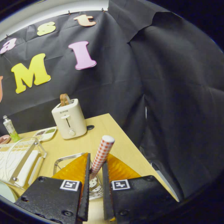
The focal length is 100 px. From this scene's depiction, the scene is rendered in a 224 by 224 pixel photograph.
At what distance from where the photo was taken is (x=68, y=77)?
2.089 feet

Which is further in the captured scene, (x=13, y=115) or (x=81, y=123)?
(x=13, y=115)

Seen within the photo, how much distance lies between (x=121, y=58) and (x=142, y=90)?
34.2cm

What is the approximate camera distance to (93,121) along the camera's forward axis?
606 mm

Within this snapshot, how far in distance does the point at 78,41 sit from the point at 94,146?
2.817 ft

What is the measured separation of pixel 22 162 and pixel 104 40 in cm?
99.4

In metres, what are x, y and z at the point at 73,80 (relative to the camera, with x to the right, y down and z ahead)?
(-0.272, -0.269, 0.653)

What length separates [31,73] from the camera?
52.6cm

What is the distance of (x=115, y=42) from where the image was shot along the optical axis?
0.646 m

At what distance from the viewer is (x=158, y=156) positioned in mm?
764

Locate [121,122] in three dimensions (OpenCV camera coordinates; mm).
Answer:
(78, 102, 834)

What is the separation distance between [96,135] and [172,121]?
476 mm

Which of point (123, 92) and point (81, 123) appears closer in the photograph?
point (81, 123)

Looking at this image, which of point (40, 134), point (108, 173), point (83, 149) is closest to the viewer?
point (108, 173)

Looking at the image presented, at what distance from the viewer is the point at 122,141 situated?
1.105 ft

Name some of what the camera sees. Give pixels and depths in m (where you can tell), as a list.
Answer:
- white dish rack (10, 158)
- cream toaster (69, 121): 0.387 m
- metal wire basket (62, 159)
- green bottle (10, 129)
- pale green plate (2, 189)
- small divided tray (45, 133): 0.488 m

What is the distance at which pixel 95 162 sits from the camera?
0.102 metres

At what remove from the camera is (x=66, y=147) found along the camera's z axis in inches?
13.64
